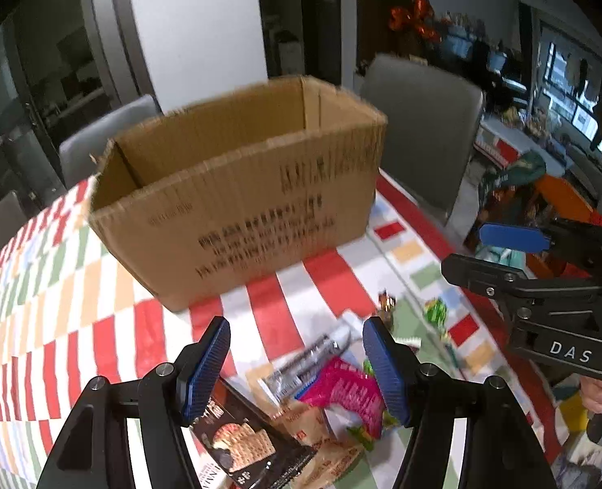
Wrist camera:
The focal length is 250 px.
Prompt: Work out how far the tan packet seen at x=319, y=448 is from the pink packet seen at x=352, y=391. I need it in centimetres.
Response: 5.0 cm

Prompt: camera to the dark cracker packet seen at x=250, y=456 distance pls
I need it in centimetres.
Response: 12.1 cm

Prompt: Looking at this photo, what's the depth of the surface at x=274, y=45 (centimetres)?
Response: 257.5 cm

